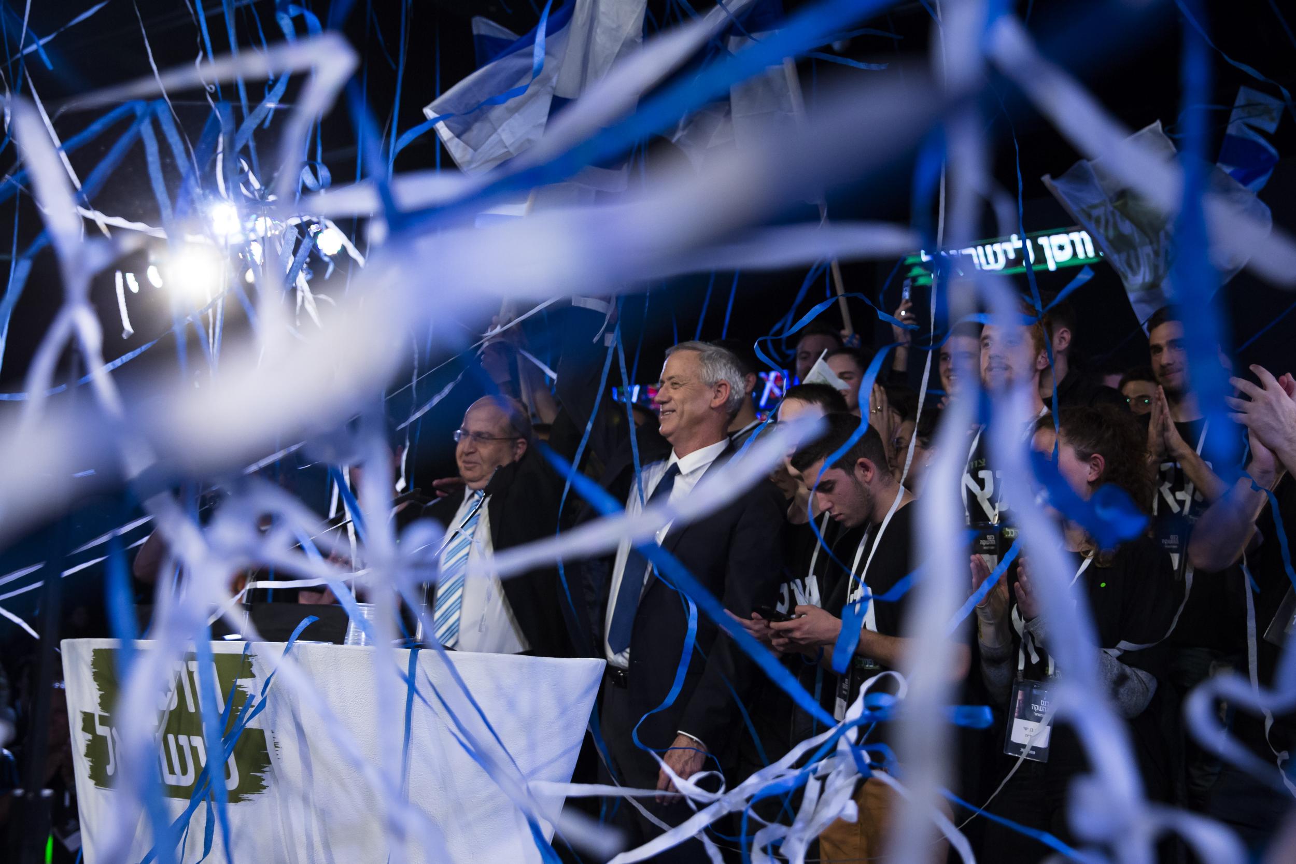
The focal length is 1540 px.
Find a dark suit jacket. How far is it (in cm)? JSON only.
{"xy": [662, 610], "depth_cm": 347.6}
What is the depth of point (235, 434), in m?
1.696
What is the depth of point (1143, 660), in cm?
308.0
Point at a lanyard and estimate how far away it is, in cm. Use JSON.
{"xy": [870, 560], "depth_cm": 307.9}
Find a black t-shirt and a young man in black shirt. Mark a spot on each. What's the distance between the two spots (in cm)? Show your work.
Black t-shirt: at (1124, 627), depth ≈ 308.8 cm
Young man in black shirt: at (1174, 533), depth ≈ 337.7 cm
Gap across the image ≈ 26.4 cm
Depth gap = 337.7 - 308.8 = 28.9 cm
Distance = √(gap across the image² + depth gap²) = √(26.4² + 28.9²) = 39.1 cm
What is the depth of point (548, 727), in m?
2.083
